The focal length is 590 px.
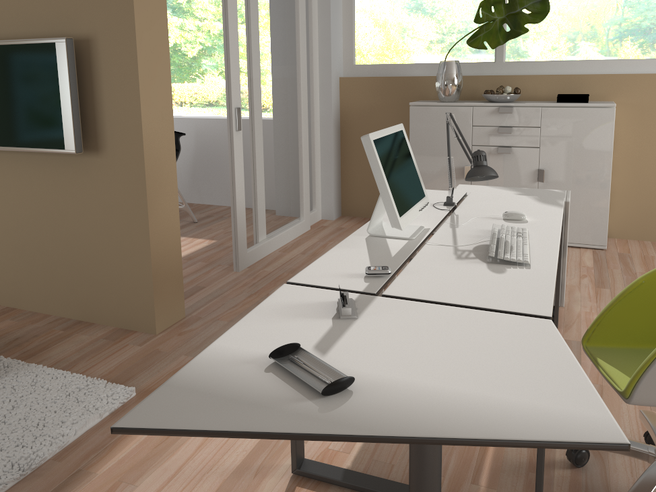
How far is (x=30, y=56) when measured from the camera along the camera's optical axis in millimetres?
2899

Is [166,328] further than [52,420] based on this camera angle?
Yes

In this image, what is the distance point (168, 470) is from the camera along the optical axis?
7.14 feet

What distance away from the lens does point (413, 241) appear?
234cm

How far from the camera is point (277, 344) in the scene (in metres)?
1.50

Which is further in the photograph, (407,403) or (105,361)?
(105,361)

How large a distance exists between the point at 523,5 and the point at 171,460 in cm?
392

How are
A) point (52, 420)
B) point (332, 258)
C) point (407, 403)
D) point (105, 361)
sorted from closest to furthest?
point (407, 403) → point (332, 258) → point (52, 420) → point (105, 361)

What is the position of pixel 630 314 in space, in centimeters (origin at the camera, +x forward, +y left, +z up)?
(198, -99, -22)

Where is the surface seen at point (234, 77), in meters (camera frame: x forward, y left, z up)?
(3.80, 0.62, 1.10)

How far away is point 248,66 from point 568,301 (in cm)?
255

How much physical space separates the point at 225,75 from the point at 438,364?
114 inches

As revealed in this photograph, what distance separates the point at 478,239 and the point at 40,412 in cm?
188

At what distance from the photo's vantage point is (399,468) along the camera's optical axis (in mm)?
2159

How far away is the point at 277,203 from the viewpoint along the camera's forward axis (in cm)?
460

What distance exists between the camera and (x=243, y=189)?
4069mm

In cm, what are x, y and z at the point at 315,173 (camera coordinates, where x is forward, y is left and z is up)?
(530, 11, 65)

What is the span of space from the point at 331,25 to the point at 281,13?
79cm

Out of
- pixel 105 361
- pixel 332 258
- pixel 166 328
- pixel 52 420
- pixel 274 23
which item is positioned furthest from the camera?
pixel 274 23

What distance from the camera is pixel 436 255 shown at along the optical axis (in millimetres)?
2166

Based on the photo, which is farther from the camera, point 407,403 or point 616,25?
point 616,25

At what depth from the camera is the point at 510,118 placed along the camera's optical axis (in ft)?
14.6

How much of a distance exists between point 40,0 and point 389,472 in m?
2.77
